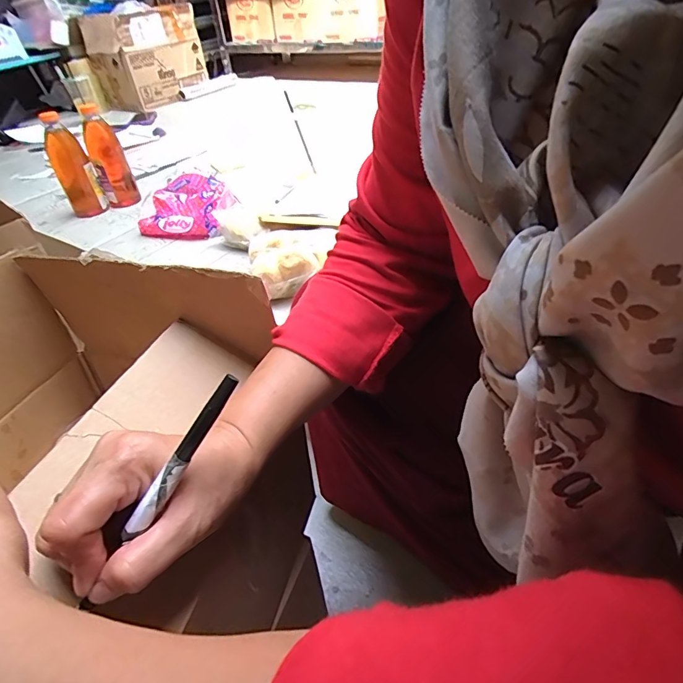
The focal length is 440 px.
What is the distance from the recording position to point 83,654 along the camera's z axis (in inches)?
3.38

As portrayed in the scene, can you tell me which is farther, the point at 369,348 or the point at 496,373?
the point at 369,348

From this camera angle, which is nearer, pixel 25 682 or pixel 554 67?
pixel 25 682

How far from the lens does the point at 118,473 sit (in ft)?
0.650

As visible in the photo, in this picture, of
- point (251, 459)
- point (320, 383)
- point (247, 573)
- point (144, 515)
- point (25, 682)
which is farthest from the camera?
point (247, 573)

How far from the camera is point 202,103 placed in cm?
188.3

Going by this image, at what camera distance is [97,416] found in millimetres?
277

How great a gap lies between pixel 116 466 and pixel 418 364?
223mm

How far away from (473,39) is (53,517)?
0.774 feet

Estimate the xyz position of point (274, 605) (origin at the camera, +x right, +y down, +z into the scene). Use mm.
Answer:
(-59, 235, 393)

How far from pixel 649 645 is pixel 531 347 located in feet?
0.268

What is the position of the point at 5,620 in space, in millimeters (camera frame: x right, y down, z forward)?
(-70, 59, 92)

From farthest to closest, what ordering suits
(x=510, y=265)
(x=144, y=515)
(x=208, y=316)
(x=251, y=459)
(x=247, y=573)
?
(x=247, y=573)
(x=208, y=316)
(x=251, y=459)
(x=144, y=515)
(x=510, y=265)

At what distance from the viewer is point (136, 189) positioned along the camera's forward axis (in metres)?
1.065

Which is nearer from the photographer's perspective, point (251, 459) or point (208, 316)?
point (251, 459)

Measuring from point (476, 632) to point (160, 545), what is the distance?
0.538ft

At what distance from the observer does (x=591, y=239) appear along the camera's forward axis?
0.093m

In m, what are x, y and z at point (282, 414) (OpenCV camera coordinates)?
(-0.037, 0.046, 0.275)

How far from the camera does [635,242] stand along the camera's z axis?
8.7 centimetres

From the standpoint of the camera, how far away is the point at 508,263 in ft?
0.452

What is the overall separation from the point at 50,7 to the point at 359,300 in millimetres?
2216

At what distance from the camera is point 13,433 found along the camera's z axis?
1.236 ft

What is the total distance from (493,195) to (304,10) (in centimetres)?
221.1
